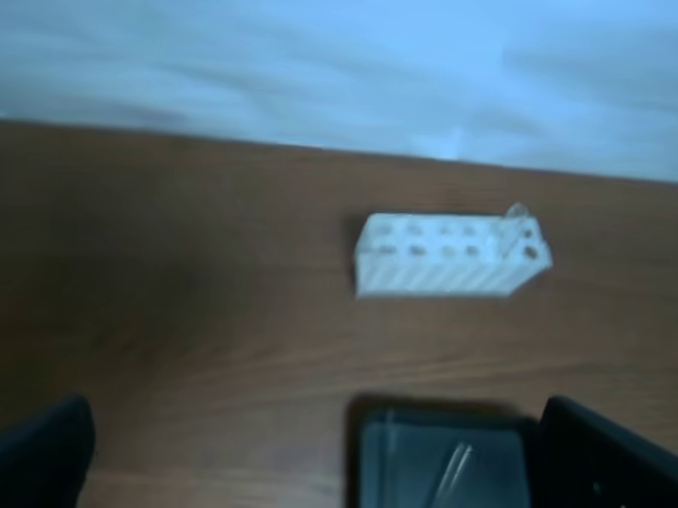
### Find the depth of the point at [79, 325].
446 mm.

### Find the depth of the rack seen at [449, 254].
457 mm.

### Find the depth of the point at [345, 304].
506 mm.

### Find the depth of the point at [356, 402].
459 mm.

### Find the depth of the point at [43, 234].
482 mm.

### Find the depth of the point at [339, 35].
453 mm.

